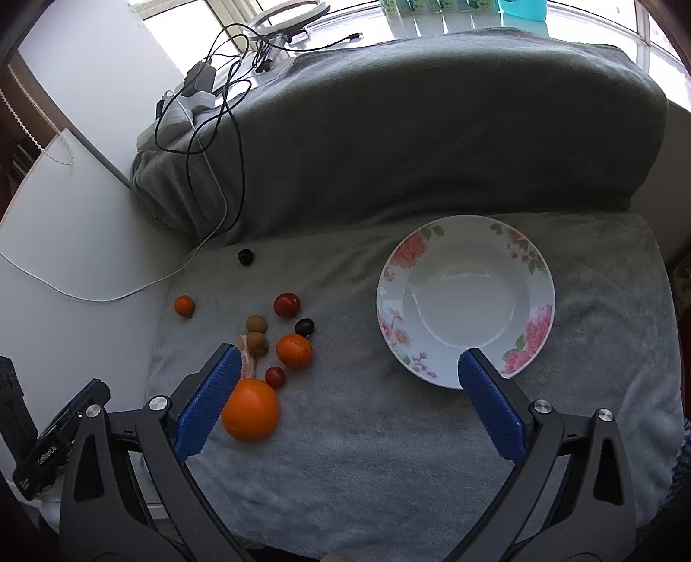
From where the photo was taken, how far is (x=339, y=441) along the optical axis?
23.3cm

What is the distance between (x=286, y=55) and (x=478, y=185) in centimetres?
40.8

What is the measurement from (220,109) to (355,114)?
6.57 inches

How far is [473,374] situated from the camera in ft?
0.295

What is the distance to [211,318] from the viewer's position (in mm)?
377

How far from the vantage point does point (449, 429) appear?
0.671ft

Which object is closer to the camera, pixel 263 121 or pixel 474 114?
pixel 474 114

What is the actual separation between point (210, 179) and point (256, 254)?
0.139 m

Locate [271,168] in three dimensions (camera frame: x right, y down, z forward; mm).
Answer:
(-98, -134, 315)

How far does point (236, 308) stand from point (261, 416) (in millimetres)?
180

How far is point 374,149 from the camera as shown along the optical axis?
273 mm

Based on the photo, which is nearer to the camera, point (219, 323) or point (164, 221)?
point (219, 323)

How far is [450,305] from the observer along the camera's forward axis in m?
0.258

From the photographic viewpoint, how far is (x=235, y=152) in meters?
0.293

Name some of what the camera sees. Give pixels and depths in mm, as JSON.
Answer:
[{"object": "dark berry", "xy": [245, 256], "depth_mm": 387}, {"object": "empty floral plate", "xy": [466, 298], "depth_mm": 255}, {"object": "folded grey blanket", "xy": [432, 129], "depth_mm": 234}]

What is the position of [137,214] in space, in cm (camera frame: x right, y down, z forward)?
(-40.8, -11.2, 39.0)

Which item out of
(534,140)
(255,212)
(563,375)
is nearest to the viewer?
(563,375)

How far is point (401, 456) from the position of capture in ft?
0.671
